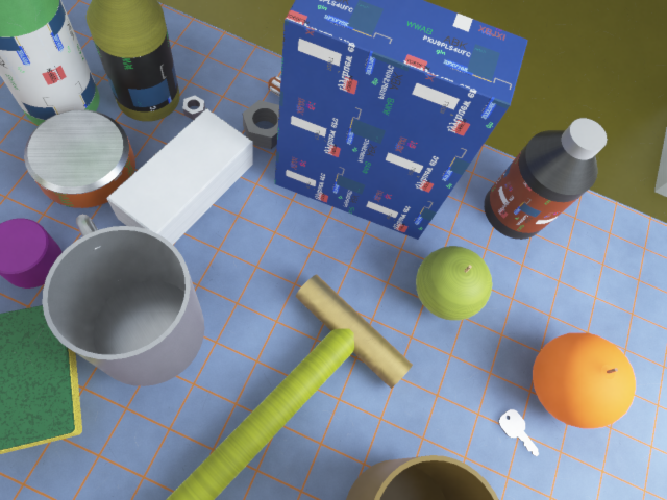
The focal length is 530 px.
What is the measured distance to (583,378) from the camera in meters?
0.403

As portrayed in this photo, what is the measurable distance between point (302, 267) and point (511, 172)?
8.00 inches

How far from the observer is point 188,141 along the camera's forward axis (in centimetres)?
46.7

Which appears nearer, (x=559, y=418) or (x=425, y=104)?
(x=425, y=104)

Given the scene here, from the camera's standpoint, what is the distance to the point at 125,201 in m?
0.437

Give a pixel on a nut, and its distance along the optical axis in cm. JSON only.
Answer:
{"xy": [260, 116], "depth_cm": 52.5}

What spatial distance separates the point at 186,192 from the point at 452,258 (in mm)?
229

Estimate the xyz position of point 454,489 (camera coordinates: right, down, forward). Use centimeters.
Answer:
(8.8, 17.3, 38.7)

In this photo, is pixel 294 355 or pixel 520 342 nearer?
pixel 294 355

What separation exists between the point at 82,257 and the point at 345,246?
0.730 ft

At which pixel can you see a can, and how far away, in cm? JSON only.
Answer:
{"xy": [79, 157], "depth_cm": 45.4}

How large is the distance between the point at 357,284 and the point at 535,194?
0.558 feet

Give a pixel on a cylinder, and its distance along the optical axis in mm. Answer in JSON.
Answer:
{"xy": [26, 252], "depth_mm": 414}

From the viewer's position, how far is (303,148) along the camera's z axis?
0.437m

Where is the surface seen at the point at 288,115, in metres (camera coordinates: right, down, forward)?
(-0.034, -0.102, 0.405)

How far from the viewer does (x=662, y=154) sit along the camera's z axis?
178.5cm

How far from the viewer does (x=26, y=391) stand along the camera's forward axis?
38.7 centimetres

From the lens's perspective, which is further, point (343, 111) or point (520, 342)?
point (520, 342)

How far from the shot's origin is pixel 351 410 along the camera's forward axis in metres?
0.437

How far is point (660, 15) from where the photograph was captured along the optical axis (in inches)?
81.39

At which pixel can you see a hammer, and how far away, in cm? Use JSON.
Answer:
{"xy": [297, 388], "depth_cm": 41.3}
